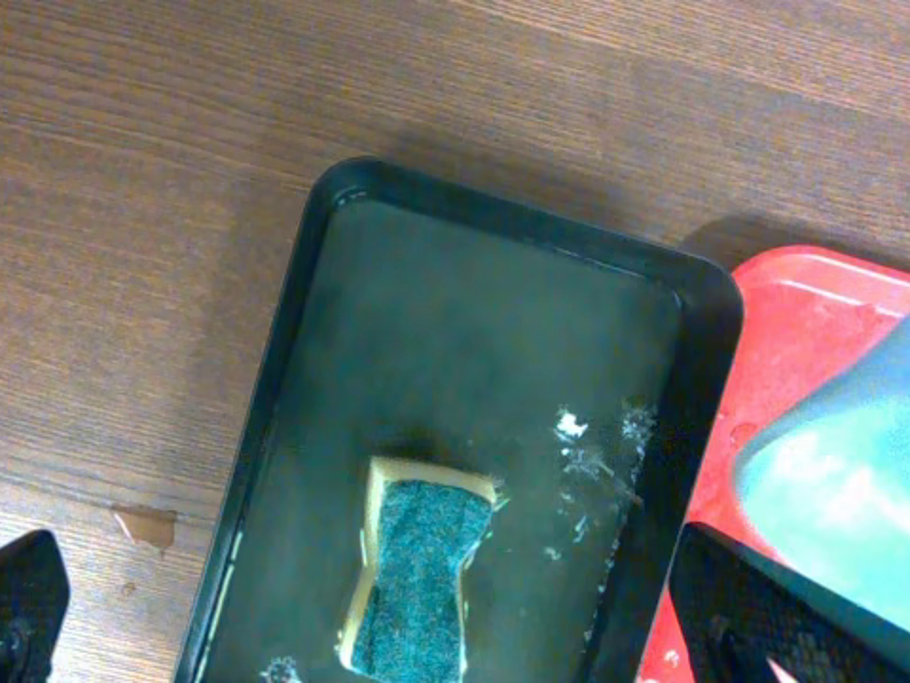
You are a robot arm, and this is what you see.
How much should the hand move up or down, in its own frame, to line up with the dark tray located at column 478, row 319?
It's 4.6 centimetres down.
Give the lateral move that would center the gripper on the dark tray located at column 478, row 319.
Looks like 4.9 centimetres right.
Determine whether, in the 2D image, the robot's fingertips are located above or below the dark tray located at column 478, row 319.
In the 2D image, the robot's fingertips are below the dark tray located at column 478, row 319.
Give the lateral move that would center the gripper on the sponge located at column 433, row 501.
Looks like 2.6 centimetres right.
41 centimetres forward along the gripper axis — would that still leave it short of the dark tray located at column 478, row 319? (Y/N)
N
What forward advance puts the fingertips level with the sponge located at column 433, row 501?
Roughly 13.7 centimetres.
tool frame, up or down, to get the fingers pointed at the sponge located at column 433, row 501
Move down.
